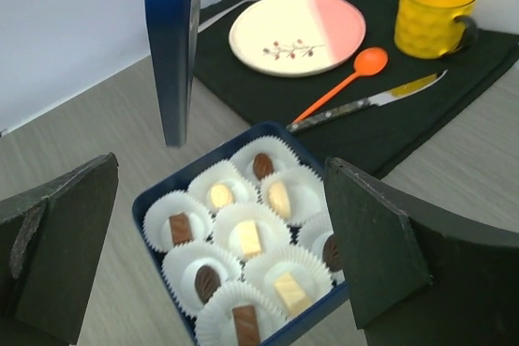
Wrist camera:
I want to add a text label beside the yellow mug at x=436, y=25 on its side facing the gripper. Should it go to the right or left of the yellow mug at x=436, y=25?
left
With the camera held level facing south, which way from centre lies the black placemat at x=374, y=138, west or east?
west
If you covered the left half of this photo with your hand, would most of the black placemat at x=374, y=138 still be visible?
yes
